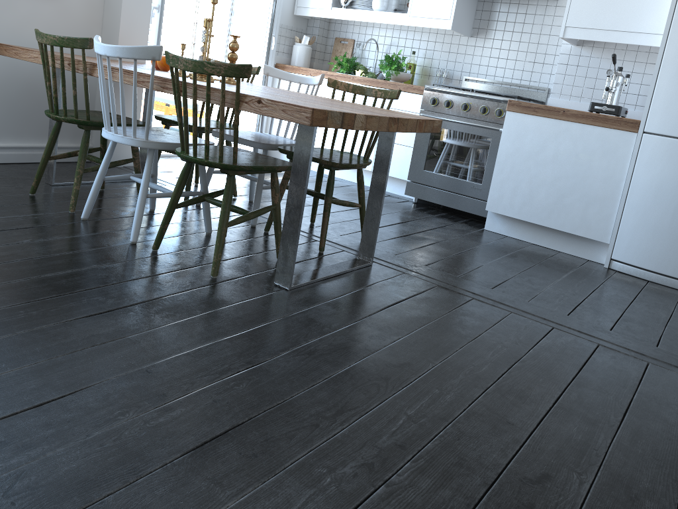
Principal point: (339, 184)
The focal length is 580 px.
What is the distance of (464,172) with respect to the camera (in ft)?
13.6

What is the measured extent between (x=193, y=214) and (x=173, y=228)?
32 centimetres

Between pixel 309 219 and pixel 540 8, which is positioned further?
pixel 540 8

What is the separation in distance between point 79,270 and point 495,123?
2861 mm

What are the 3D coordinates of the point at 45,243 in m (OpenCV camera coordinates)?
(-1.17, 0.23, 2.32)

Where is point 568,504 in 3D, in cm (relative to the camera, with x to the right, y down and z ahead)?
(50, 70, 128)

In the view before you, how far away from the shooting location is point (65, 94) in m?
2.74

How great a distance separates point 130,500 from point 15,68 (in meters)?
3.13

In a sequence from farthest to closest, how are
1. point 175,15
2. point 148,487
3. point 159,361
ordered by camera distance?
1. point 175,15
2. point 159,361
3. point 148,487

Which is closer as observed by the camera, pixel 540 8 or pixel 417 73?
pixel 540 8

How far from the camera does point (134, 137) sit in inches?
97.5

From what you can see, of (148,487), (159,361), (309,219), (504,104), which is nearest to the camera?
(148,487)

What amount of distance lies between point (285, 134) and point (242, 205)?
49cm

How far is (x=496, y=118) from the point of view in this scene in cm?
398

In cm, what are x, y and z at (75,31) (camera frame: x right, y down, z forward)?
(-168, -98, 373)

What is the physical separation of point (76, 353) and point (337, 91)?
3.64m

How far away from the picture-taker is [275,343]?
1.80m

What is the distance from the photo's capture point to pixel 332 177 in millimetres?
2818

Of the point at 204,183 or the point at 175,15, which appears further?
the point at 175,15

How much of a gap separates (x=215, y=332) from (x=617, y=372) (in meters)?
1.38

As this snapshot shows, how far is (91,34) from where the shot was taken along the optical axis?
3.81 metres

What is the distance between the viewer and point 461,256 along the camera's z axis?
3175 millimetres

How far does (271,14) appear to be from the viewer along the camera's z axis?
4.96 metres
